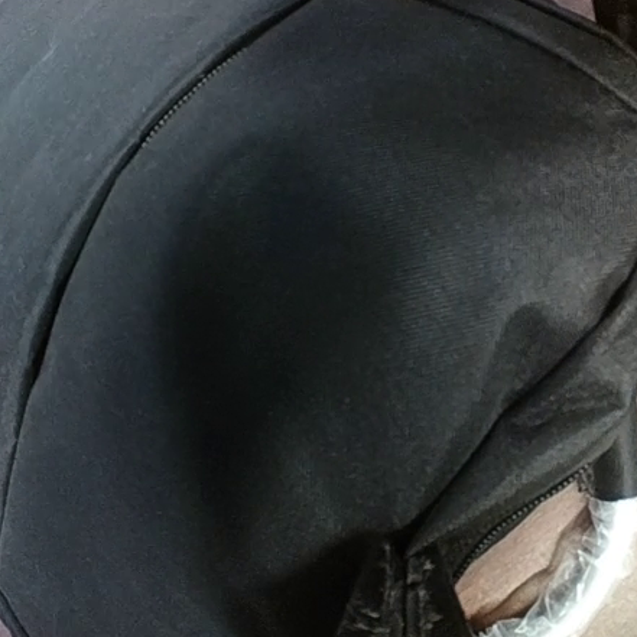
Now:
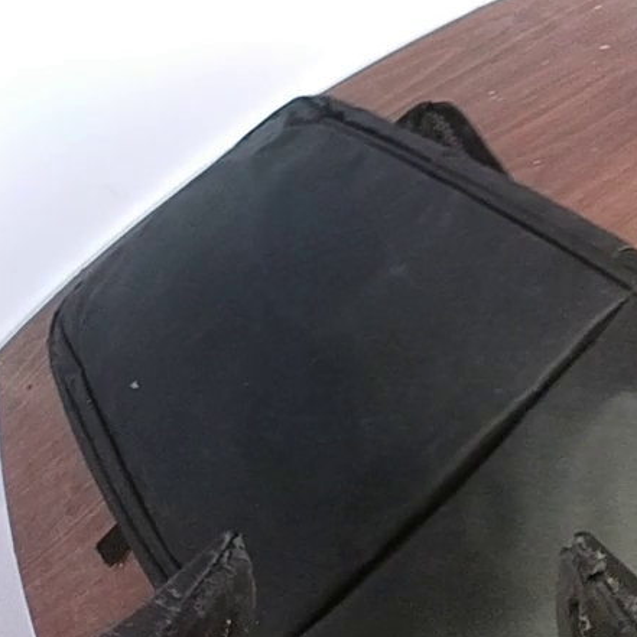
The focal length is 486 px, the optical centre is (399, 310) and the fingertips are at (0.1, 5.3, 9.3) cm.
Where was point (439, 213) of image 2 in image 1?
out of view
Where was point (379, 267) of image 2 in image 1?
[34, 62]
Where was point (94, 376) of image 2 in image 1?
out of view
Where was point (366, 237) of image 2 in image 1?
[37, 34]
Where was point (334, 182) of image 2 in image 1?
out of view
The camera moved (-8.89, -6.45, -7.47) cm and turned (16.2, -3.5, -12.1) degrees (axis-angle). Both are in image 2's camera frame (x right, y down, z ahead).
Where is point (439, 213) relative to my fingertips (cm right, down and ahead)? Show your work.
Match in image 1: out of view, so can't triangulate
Depth ≈ 25.3 cm
Right of the camera ≈ 2.1 cm
Down from the camera ≈ -5.2 cm
Offset = (right, down, depth) − fingertips = (2.1, -5.2, 25.3) − (0.1, 5.3, 9.3) = (2.0, -10.5, 16.0) cm
Is that point where the fingertips would close? no
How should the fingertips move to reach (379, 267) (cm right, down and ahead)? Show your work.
Match in image 1: (34, 62)
Lens distortion: too large to triangulate
Depth ≈ 23.9 cm
Right of the camera = (x − centre x) × depth ÷ focal length = (379 − 399) × 23.9 ÷ 486 = -1.0 cm
Down from the camera = (y − centre y) × depth ÷ focal length = (267 − 310) × 23.9 ÷ 486 = -2.1 cm
Offset = (right, down, depth) − fingertips = (-1.0, -2.1, 23.9) − (0.1, 5.3, 9.3) = (-1.1, -7.4, 14.6) cm
Is that point where the fingertips would close? no
